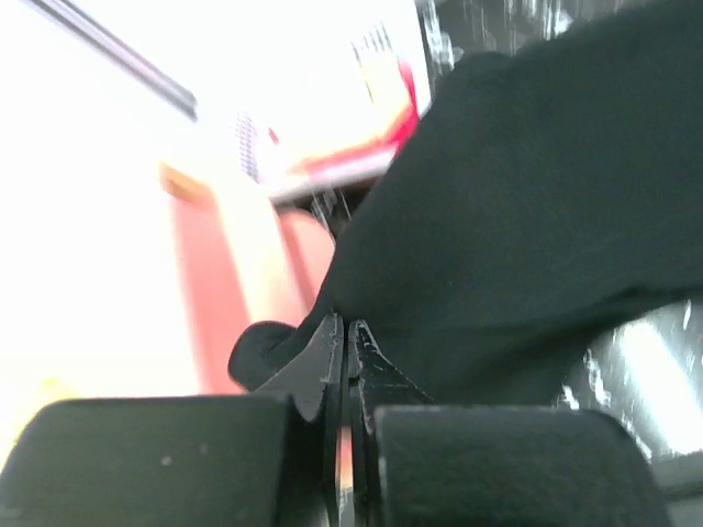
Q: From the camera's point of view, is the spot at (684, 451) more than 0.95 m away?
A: No.
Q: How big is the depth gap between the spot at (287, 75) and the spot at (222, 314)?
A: 0.233 m.
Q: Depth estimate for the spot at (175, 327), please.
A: 0.276 m.
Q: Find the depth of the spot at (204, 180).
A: 0.525 m.
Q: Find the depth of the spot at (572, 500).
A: 0.029 m.
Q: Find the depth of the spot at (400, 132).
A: 0.557 m.
